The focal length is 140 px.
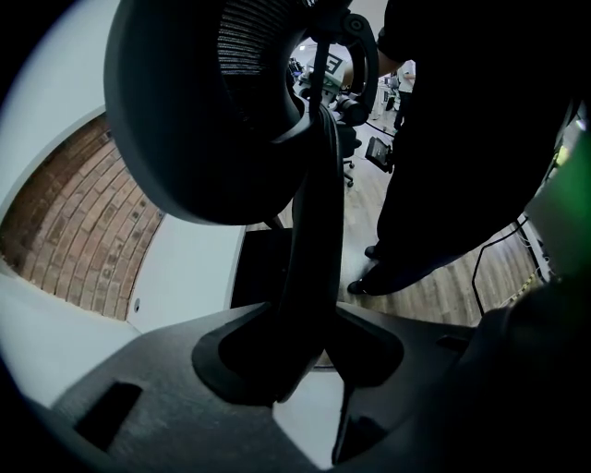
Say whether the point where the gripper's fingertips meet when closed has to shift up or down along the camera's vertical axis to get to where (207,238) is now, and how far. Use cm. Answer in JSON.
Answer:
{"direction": "up", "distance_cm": 3.9}

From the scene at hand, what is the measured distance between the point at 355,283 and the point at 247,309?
3.089 feet

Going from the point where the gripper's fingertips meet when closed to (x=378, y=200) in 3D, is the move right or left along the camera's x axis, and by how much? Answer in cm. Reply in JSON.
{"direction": "right", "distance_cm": 83.0}

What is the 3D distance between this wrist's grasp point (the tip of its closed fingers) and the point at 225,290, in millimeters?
317

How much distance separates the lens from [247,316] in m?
0.080

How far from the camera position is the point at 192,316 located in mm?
309

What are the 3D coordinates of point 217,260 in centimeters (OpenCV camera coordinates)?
(-24.3, 7.8, 39.4)

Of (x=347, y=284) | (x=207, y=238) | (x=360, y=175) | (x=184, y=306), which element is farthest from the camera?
(x=360, y=175)

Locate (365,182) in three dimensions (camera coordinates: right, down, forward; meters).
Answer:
(0.792, -0.603, 1.452)

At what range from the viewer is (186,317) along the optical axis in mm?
309

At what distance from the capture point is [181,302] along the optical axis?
33.8 cm

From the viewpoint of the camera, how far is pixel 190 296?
0.344 m

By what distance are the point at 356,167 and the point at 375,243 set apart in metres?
1.103

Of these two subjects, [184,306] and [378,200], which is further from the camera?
[378,200]

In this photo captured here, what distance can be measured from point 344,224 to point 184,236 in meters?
1.183

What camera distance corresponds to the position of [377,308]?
0.822 m

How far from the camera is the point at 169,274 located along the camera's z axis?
16.01 inches

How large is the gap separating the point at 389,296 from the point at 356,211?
80.2 centimetres

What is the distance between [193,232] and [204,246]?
12.2cm

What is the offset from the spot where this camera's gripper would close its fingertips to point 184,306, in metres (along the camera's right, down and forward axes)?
(-0.349, 0.165, 0.219)

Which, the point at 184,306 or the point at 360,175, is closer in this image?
the point at 184,306

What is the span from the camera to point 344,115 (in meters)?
0.238

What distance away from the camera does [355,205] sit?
131.7 cm

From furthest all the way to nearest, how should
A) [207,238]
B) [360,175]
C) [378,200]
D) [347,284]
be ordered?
[360,175], [378,200], [347,284], [207,238]

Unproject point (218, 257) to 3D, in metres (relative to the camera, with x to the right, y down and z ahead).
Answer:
(-0.242, 0.070, 0.399)

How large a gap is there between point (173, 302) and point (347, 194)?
5.189 feet
